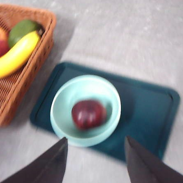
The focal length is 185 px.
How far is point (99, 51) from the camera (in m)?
0.42
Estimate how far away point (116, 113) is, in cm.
31.2
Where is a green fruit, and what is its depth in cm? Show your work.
Pixel: (22, 30)
Edge pixels: (8, 39), (35, 22)
Size in pixels = √((35 - 8)² + (39 - 22)²) = 32 px
Real size ≈ 7.1 cm
Distance from the camera = focal length · real size / size in pixels = 185 · 7.1 / 32 = 41.0 cm
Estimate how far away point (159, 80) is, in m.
0.36
